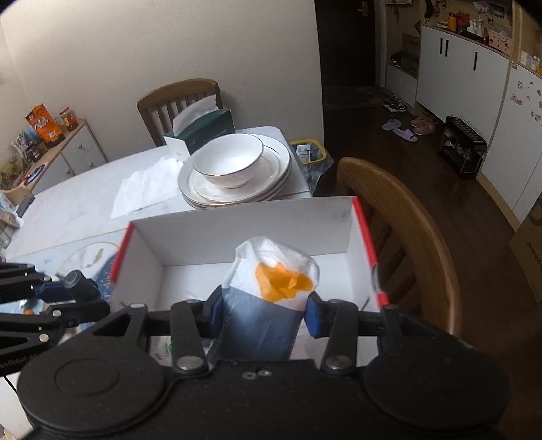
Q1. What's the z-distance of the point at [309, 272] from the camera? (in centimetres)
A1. 12.7 centimetres.

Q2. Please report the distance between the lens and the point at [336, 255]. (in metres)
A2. 0.334 metres.

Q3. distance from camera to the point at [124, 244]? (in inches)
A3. 10.6 inches.

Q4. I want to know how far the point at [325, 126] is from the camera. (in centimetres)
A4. 194.4 centimetres.

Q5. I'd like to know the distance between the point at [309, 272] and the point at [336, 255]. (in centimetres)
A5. 22.0 centimetres.

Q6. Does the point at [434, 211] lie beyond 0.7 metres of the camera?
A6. Yes.

